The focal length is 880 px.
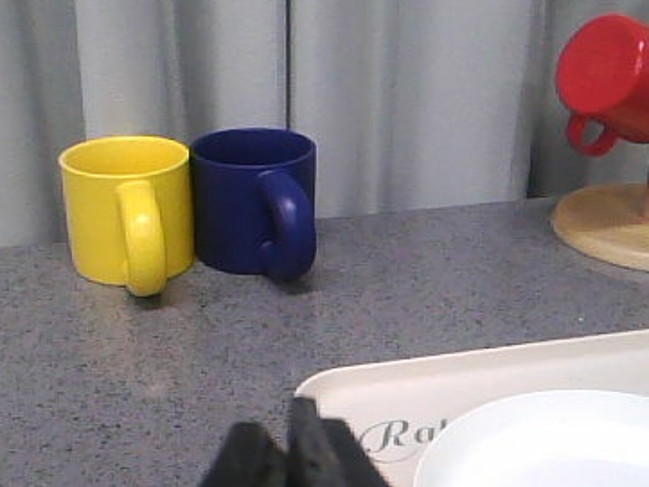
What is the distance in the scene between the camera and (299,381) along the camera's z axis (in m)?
0.49

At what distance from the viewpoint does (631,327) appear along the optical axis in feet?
1.80

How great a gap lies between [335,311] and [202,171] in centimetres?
13.6

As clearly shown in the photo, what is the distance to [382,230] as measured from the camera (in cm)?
69.3

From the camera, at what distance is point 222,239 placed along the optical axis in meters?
0.62

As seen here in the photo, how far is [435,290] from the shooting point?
0.60 metres

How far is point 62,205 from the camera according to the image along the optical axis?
2.238 feet

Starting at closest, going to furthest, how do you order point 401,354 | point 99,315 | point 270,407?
point 270,407
point 401,354
point 99,315

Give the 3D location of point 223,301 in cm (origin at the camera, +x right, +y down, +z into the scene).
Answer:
(-6.7, 3.8, 58.4)

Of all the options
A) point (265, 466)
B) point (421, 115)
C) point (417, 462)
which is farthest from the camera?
point (421, 115)

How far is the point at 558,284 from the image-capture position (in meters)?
0.60

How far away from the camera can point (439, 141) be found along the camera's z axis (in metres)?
0.71

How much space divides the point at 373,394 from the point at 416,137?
0.29 m

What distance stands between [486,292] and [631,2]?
0.28m

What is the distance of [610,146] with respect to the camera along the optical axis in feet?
2.03

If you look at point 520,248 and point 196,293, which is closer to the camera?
point 196,293

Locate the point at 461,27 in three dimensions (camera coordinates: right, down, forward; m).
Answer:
(0.102, -0.161, 0.675)

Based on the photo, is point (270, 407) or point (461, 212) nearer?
point (270, 407)

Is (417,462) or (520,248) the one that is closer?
(417,462)

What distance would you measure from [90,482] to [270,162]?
12.17 inches

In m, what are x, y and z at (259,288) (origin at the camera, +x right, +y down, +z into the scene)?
(-0.044, 0.031, 0.600)

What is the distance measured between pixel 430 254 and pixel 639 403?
0.23 m

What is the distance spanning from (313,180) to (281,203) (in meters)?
0.06
